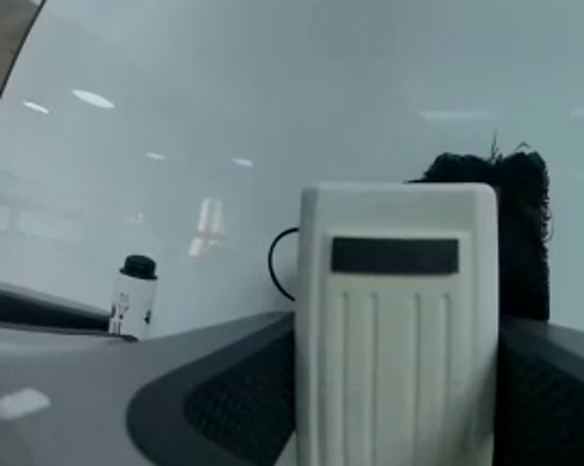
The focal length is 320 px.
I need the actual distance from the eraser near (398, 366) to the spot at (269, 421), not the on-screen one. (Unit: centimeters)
About 3.5 cm.
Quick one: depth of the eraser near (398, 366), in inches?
Maybe 3.0 in.
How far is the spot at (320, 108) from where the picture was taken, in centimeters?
I'd say 14.3 cm.
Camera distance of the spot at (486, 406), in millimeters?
Its depth is about 69 mm.
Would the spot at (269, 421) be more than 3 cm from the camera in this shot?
Yes.
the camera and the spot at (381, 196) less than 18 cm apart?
Yes.
